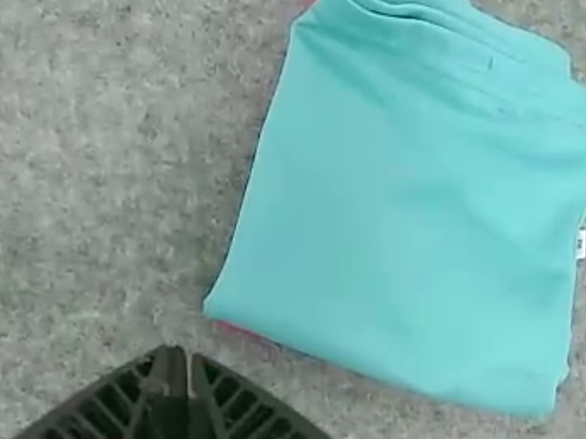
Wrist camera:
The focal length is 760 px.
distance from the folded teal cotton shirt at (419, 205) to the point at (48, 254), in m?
around 0.149 m
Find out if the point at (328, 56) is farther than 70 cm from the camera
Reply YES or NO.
NO
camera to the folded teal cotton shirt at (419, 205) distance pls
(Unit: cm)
around 31.4 cm
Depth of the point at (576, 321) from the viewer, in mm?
around 375 mm
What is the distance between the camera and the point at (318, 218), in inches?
around 11.9 in
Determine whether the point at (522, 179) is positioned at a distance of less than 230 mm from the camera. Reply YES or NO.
NO
